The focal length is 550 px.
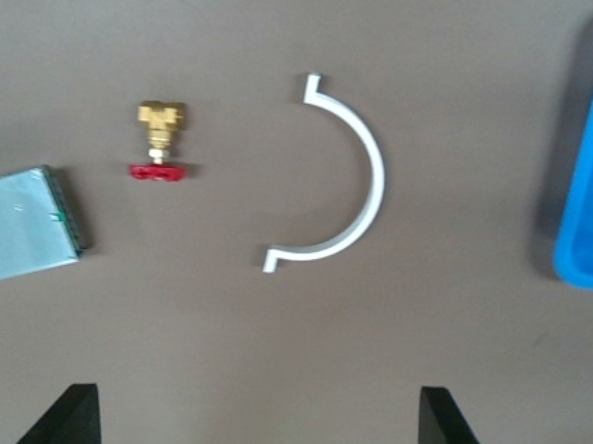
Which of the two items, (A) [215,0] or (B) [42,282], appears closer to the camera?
(A) [215,0]

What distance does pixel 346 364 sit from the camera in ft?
1.98

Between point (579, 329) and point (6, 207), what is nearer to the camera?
point (6, 207)

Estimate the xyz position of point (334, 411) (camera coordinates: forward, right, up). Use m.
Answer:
(0.624, 0.043, -0.216)

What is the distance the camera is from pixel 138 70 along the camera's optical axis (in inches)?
20.09

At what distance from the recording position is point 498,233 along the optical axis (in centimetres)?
54.3

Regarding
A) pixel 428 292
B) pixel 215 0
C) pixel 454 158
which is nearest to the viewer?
pixel 215 0

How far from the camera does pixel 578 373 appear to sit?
1.933 ft

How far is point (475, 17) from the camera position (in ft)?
1.57

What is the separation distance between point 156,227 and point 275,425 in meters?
0.27

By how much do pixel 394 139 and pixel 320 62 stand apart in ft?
0.33

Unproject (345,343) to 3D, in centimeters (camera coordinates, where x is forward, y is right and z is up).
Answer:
(59.4, 5.3, -13.2)

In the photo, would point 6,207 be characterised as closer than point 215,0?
No

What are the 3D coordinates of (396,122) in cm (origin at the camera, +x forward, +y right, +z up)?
(51.3, 9.4, 9.4)

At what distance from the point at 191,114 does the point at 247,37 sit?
0.09 metres

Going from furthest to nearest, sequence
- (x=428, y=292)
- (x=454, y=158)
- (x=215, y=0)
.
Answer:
(x=428, y=292)
(x=454, y=158)
(x=215, y=0)

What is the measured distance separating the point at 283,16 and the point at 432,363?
1.286 feet

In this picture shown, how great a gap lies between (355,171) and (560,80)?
20.4 centimetres

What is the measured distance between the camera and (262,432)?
25.18 inches

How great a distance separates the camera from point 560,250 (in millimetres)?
512

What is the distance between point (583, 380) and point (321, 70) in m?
0.43

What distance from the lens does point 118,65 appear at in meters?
0.51

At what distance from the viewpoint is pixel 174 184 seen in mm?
546
